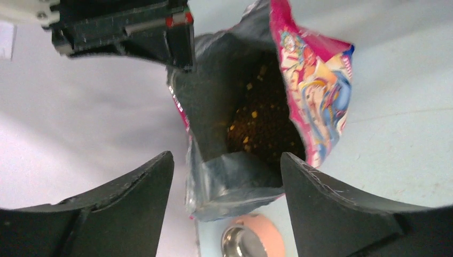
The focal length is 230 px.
Operator: Find the distance between the bag near 262,100 and the camera. (Unit: inches)
Robot: 16.3 in
Operator: Say whether the bag near 262,100 is left of the gripper. Reply YES or NO.
Robot: NO
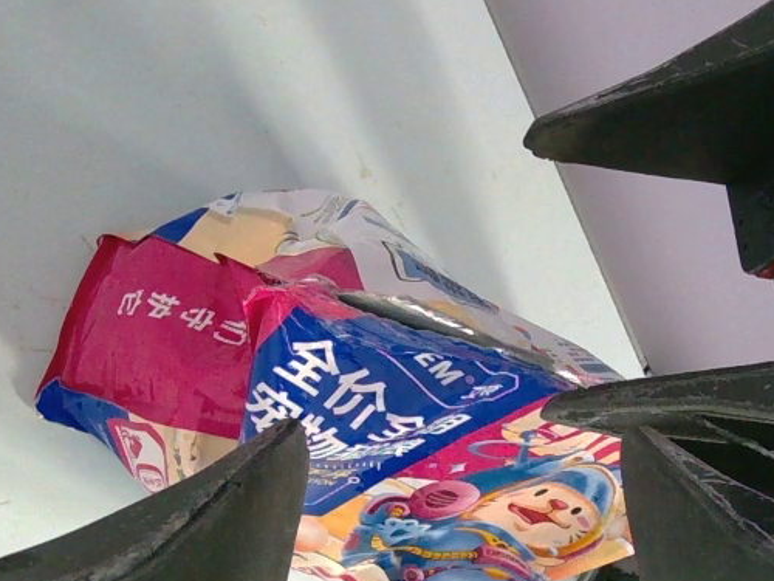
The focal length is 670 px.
Operator: Find the distance between the food bag near 226,340 and the camera. (Unit: inches)
Robot: 12.5 in
Operator: Say whether the food bag near 226,340 is left of the gripper. Reply YES or NO.
Robot: YES
